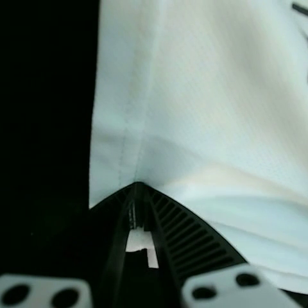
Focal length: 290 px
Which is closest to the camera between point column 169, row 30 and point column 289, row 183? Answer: Between point column 169, row 30 and point column 289, row 183, the lens is nearest to point column 169, row 30.
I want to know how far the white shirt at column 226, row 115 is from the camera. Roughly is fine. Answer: Judging by eye, the white shirt at column 226, row 115 is 14 centimetres from the camera.
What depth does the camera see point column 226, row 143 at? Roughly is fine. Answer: The estimated depth of point column 226, row 143 from the camera is 14 centimetres.
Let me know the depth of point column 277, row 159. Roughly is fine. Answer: From the viewpoint of this photo, point column 277, row 159 is 15 centimetres away.
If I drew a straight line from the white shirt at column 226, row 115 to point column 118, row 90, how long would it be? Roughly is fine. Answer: distance from the white shirt at column 226, row 115 to point column 118, row 90 is roughly 5 centimetres
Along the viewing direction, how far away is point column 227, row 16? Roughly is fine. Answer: Seen from the camera, point column 227, row 16 lies at a depth of 12 centimetres.
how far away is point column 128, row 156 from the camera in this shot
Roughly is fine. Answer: Point column 128, row 156 is at a depth of 14 centimetres.
